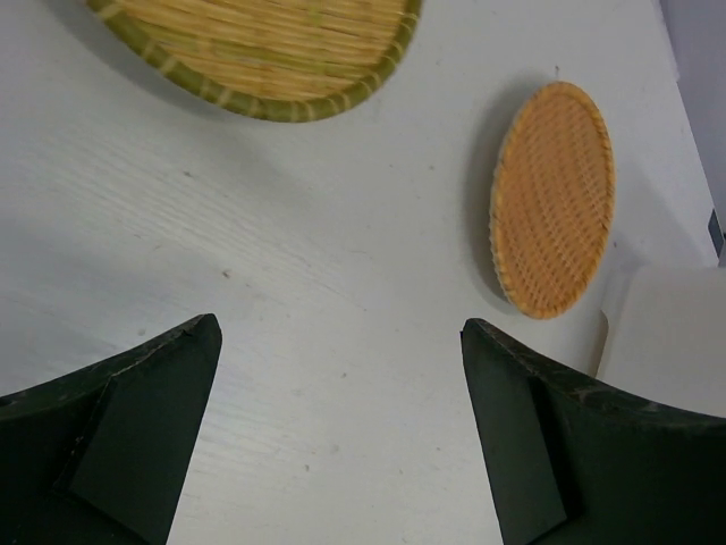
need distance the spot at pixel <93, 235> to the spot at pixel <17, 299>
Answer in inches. 1.3
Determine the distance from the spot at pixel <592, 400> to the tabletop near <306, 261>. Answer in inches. 6.6
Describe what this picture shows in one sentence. Two dark gripper fingers reach over a white surface with two woven, rounded items on it, and a plain white object sits at the right edge.
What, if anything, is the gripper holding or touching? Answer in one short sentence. The gripper isn't holding anything.
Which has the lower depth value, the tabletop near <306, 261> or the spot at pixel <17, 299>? spot at pixel <17, 299>
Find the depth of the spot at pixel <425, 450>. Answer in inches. 12.3
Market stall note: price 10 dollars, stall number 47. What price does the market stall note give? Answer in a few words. 10 dollars
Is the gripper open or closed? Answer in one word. Open
